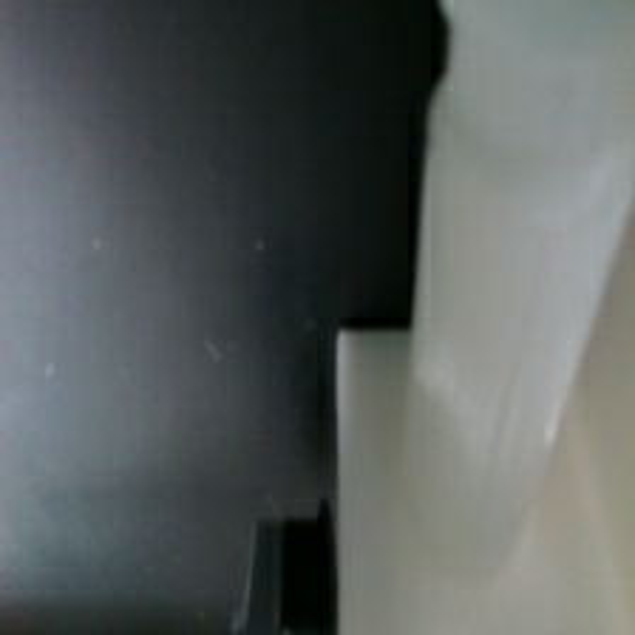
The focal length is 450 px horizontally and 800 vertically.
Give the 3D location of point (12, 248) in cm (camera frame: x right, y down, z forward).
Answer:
(-4.3, -0.5, 6.3)

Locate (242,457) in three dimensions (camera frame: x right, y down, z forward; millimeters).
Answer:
(-15, 15, 84)

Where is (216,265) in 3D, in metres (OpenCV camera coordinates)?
(-0.015, -0.004, 0.063)

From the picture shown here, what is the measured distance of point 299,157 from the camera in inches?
2.17

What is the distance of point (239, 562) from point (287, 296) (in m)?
0.051

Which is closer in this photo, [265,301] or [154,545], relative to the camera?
[265,301]

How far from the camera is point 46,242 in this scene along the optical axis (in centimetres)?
6.2

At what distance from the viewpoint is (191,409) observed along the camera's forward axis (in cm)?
7.8

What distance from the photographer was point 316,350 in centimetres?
7.0

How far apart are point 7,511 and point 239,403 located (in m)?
0.057

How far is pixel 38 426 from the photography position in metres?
0.081

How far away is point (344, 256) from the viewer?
6.2 centimetres

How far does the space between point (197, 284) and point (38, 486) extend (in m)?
0.051

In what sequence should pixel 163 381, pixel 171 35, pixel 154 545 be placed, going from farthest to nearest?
pixel 154 545
pixel 163 381
pixel 171 35

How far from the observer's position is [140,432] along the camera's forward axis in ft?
0.265

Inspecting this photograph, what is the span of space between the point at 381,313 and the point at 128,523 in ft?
0.210

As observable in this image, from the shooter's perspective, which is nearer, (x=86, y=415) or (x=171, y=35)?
(x=171, y=35)

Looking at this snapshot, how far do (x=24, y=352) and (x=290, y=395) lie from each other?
43mm

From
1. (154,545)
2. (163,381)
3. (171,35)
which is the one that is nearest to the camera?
(171,35)

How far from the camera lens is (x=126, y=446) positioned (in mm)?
83

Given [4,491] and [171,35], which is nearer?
[171,35]

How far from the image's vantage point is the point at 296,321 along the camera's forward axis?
6.8 cm

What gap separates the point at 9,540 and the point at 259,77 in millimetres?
91
